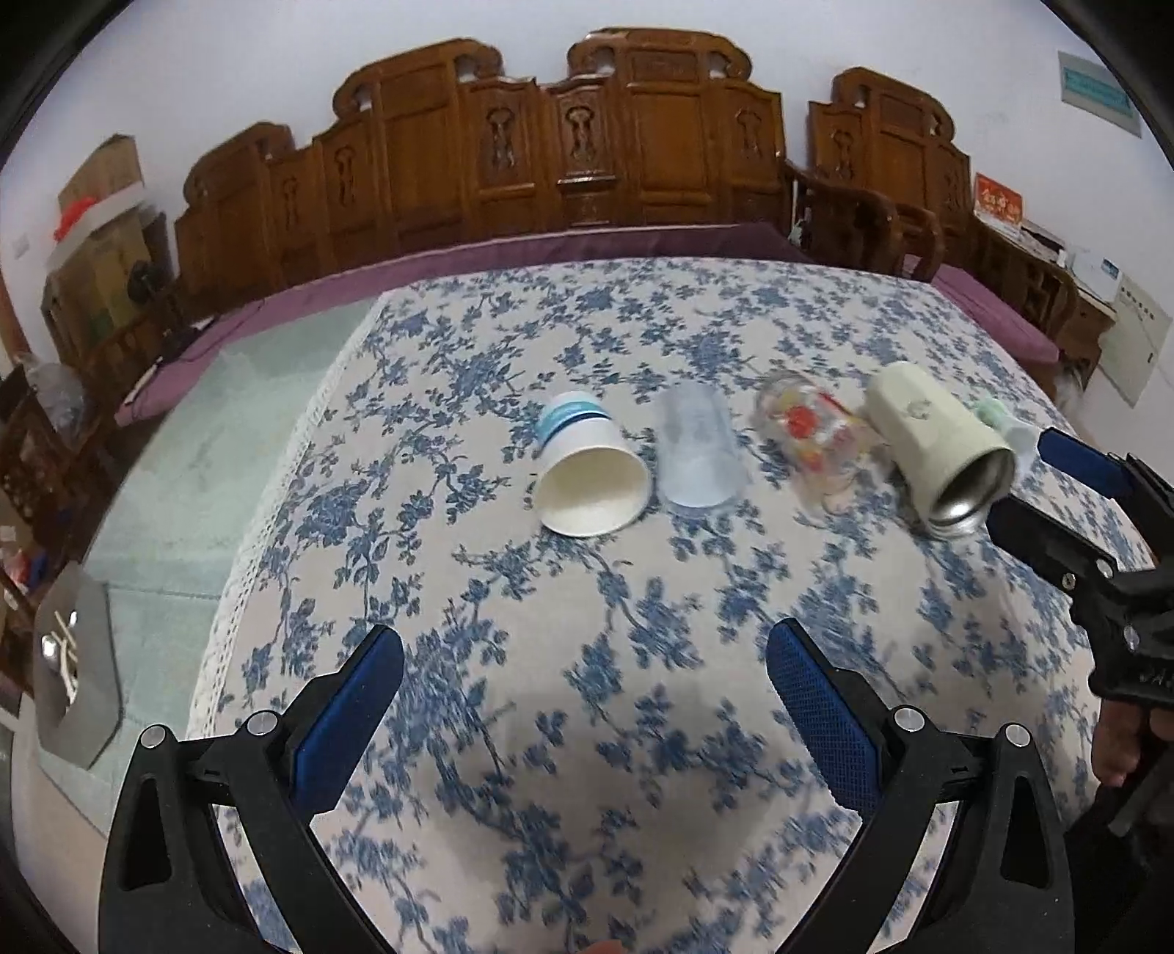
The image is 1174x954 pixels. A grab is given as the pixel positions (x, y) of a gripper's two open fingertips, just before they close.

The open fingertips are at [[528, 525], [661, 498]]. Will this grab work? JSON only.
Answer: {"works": false, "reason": "misses"}

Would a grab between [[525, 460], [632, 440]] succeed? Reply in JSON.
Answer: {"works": true}

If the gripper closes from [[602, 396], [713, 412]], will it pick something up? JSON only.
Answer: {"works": false, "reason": "slips"}

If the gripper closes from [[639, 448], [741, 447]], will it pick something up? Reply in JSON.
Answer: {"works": true}

